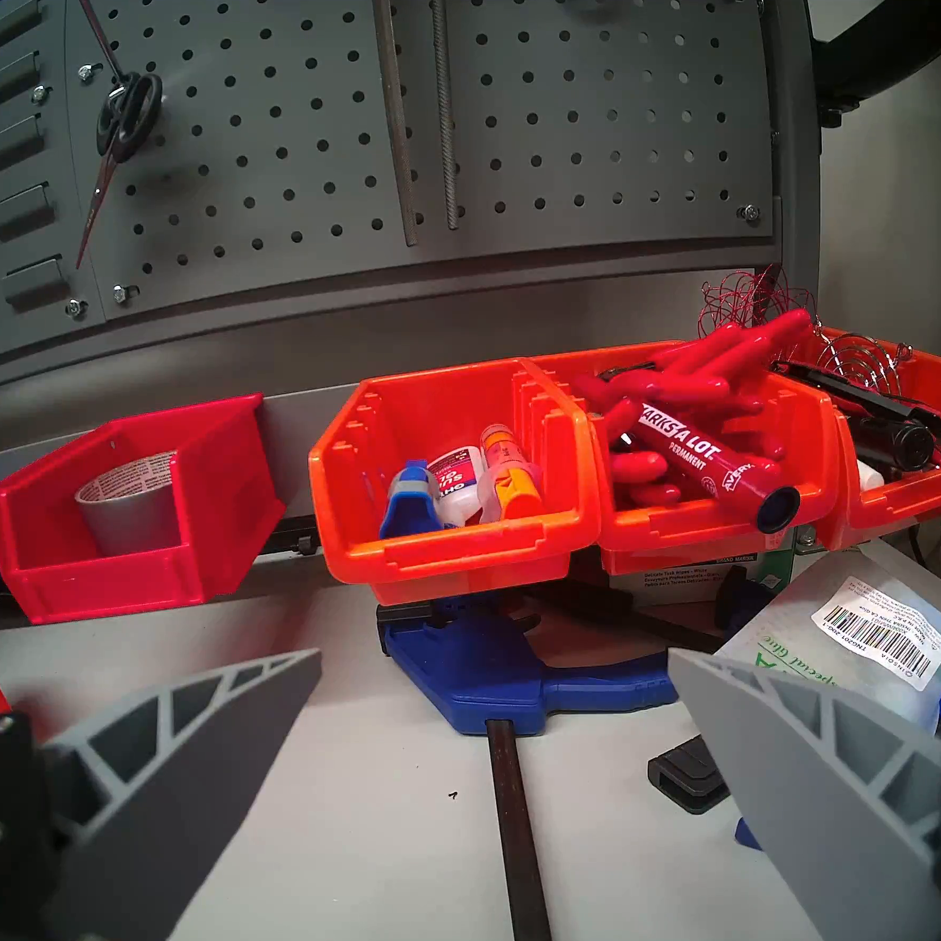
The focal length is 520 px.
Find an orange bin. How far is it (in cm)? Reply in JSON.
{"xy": [453, 396], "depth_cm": 31.8}
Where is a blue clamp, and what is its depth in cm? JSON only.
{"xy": [467, 656], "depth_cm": 27.7}
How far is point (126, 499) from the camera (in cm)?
23.4
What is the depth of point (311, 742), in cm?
26.2
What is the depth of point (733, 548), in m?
0.216
